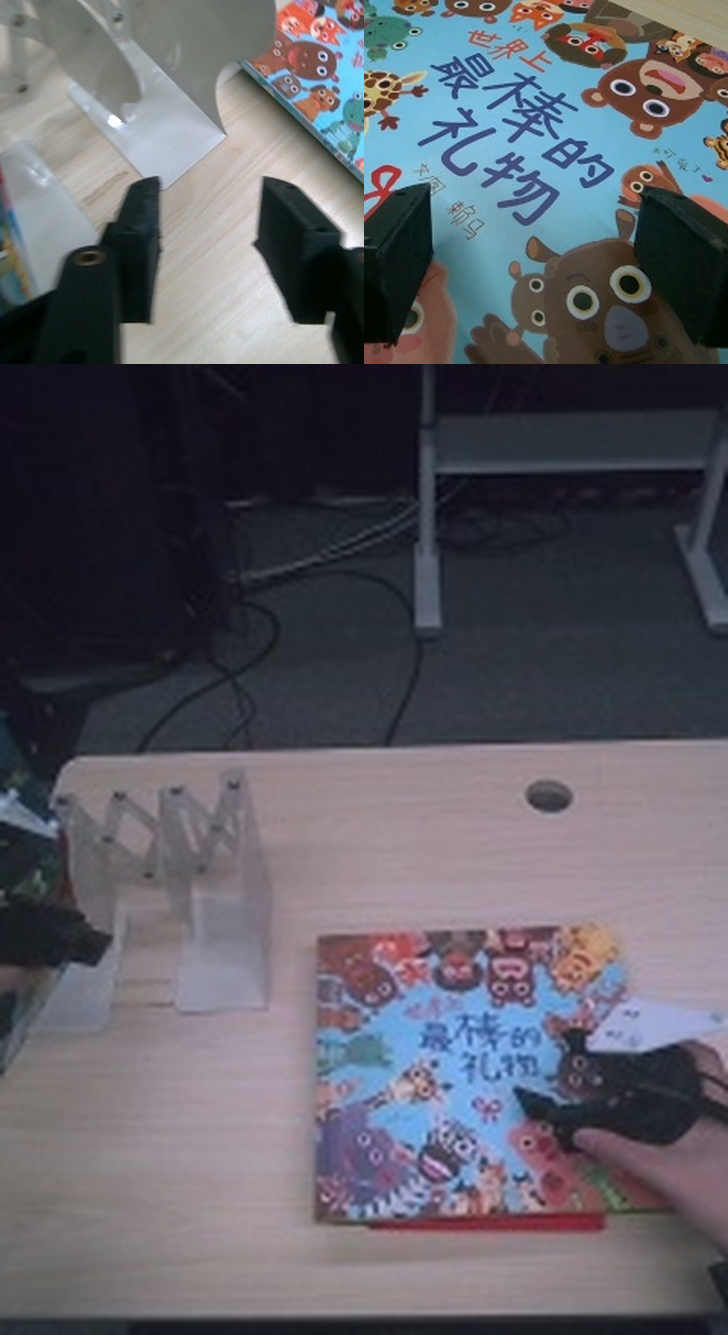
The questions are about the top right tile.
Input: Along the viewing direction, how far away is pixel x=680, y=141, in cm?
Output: About 14.1 cm from the camera.
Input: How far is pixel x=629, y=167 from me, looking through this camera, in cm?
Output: I'd say 13.1 cm.
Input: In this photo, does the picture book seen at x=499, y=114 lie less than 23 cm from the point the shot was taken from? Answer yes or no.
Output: yes
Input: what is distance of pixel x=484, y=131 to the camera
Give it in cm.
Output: That's 13.3 cm.
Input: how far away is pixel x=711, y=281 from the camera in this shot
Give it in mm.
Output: I'd say 66 mm.
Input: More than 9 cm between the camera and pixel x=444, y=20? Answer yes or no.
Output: yes
